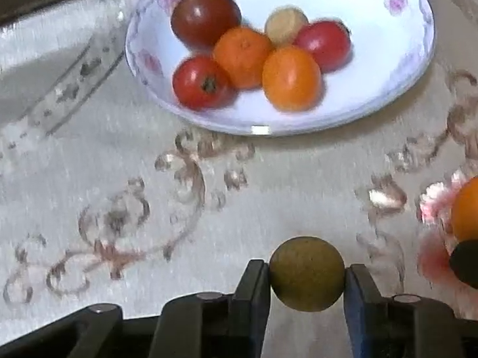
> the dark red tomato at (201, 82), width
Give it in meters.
0.028 m
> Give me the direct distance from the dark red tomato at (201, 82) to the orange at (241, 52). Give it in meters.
0.029 m
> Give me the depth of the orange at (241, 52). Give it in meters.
0.250 m
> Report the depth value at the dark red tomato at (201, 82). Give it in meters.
0.236 m
